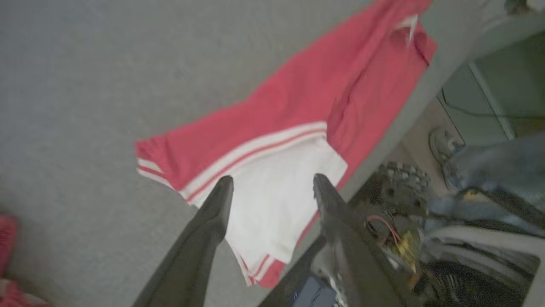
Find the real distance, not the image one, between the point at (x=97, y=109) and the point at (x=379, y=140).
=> 314 millimetres
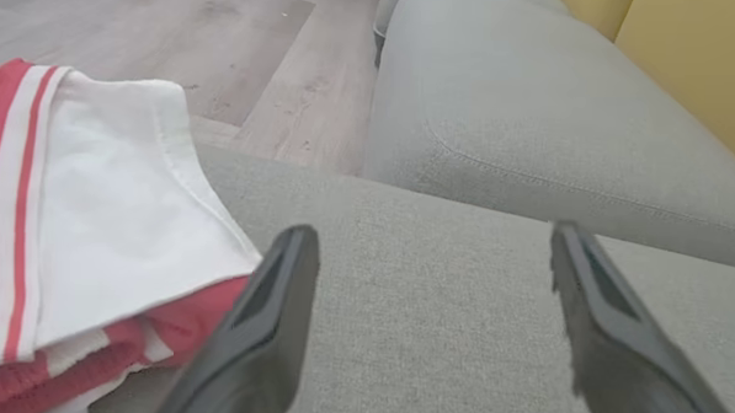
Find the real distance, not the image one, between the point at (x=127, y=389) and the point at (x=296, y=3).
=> 2232 millimetres
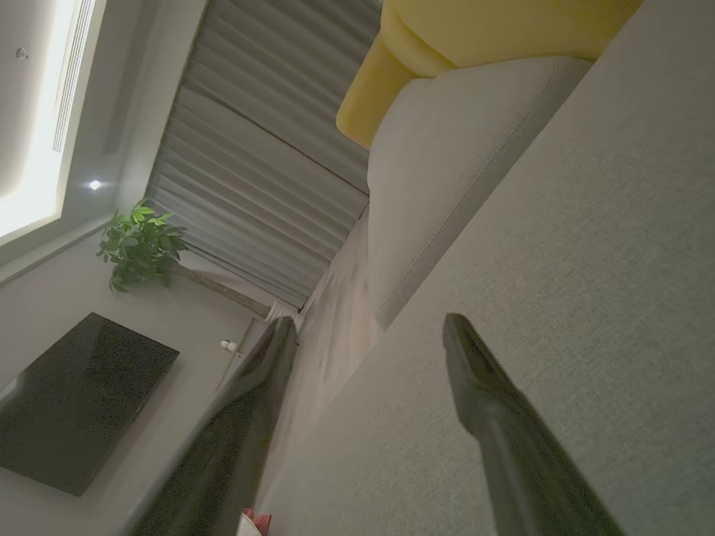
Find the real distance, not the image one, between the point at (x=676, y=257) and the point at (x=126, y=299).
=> 3743 millimetres
